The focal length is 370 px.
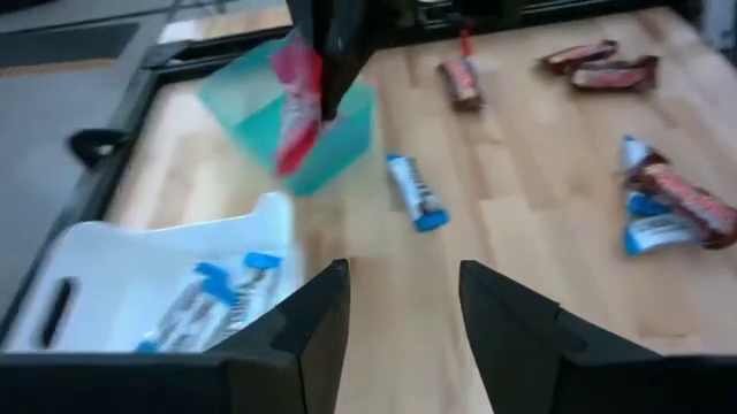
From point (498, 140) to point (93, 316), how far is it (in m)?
0.416

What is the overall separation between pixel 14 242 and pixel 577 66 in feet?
6.885

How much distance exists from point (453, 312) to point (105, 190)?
40.2cm

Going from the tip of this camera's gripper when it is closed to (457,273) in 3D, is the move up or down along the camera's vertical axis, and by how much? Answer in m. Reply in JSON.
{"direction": "down", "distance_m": 0.036}

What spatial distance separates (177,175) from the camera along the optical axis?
17.36 inches

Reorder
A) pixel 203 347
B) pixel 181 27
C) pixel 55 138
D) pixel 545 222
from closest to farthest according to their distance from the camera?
pixel 203 347
pixel 545 222
pixel 181 27
pixel 55 138

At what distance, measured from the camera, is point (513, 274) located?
0.319m

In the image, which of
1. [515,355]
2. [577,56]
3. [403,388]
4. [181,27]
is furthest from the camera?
[181,27]

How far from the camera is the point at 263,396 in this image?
1.73 inches

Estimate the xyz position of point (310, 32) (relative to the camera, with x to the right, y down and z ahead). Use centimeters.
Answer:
(-3.3, -9.6, 20.0)

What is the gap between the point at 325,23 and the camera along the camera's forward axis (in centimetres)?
20.8

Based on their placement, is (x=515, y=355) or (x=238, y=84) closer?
(x=515, y=355)

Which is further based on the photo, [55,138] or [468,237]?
[55,138]

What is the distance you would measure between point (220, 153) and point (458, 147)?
11.12 inches

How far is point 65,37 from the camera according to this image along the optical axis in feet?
8.368

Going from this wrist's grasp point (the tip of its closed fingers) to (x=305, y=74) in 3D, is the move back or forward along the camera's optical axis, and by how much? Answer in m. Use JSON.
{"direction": "forward", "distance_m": 0.091}

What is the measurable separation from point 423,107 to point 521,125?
0.376 ft

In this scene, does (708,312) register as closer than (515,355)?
No

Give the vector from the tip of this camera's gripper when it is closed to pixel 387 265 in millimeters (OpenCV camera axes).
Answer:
(4, 31, 230)

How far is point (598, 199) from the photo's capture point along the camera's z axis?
349 mm

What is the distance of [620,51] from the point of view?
466 millimetres

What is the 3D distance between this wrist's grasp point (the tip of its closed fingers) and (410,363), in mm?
205

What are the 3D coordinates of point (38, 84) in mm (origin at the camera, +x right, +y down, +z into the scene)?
(-2018, -763, 2238)

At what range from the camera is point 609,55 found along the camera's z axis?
0.442 metres

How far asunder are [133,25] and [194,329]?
117.82 inches

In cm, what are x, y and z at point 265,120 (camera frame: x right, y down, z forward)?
(-13.7, -11.6, 48.0)

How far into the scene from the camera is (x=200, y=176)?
434mm
